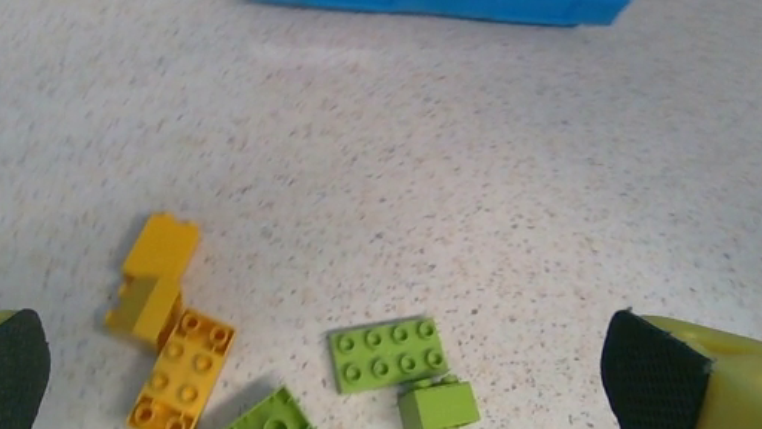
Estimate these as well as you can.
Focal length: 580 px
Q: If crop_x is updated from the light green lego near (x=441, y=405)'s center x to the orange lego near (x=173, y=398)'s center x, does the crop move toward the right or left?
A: left
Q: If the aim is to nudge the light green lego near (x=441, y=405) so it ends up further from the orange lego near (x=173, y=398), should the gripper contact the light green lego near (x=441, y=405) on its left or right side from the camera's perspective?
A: left
